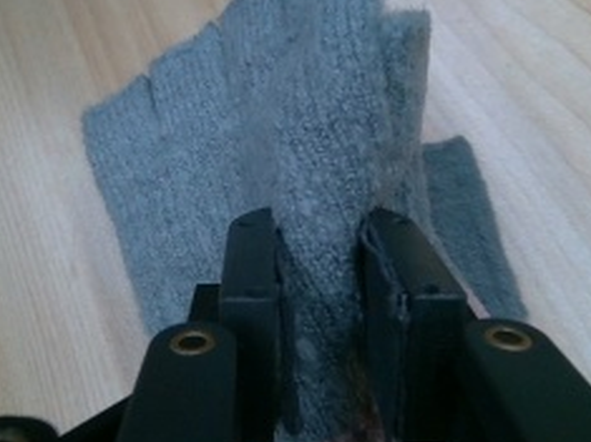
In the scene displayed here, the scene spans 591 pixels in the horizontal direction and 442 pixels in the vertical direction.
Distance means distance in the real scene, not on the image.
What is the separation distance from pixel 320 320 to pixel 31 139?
15.1cm

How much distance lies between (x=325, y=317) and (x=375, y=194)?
23 millimetres

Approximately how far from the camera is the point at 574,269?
17.5 cm

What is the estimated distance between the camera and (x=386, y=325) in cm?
7.9

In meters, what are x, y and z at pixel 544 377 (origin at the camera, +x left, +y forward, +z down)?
(-0.027, 0.062, 0.017)

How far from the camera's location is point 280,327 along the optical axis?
7.7 centimetres

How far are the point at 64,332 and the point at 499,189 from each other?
0.153m

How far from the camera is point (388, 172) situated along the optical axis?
0.321 ft

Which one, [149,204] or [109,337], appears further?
[109,337]

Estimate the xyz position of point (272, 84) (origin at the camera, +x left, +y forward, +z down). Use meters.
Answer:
(0.004, 0.105, -0.026)

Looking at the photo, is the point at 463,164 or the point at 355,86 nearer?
the point at 355,86

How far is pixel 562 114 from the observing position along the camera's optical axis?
18.8 cm

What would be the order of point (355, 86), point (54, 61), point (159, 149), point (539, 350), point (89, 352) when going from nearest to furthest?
point (539, 350) < point (355, 86) < point (159, 149) < point (89, 352) < point (54, 61)

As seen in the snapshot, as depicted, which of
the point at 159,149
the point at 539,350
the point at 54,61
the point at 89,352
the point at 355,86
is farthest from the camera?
the point at 54,61

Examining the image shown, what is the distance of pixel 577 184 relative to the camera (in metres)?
0.182

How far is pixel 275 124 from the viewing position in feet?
0.319

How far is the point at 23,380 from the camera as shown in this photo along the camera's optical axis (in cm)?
17.8

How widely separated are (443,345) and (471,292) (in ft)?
0.336

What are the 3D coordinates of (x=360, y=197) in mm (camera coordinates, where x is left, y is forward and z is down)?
(-11, 95, -4)

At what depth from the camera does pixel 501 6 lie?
199mm

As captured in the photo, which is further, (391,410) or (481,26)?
(481,26)

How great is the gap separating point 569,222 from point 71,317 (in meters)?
0.167

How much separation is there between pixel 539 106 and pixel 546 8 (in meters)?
0.039
